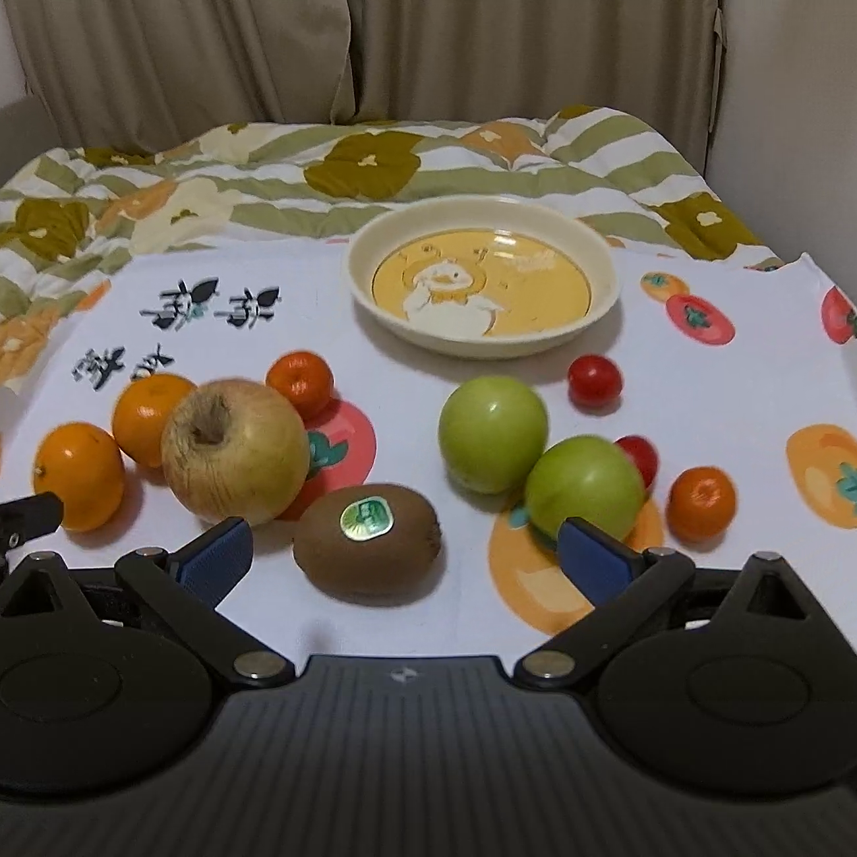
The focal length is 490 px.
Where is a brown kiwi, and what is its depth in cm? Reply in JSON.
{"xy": [337, 548], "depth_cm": 19.2}
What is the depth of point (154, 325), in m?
0.361
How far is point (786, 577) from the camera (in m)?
0.067
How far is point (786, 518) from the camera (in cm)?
20.9
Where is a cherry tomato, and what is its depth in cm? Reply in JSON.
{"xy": [594, 379], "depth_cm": 26.0}
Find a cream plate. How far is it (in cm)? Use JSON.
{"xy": [480, 278], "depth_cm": 35.5}
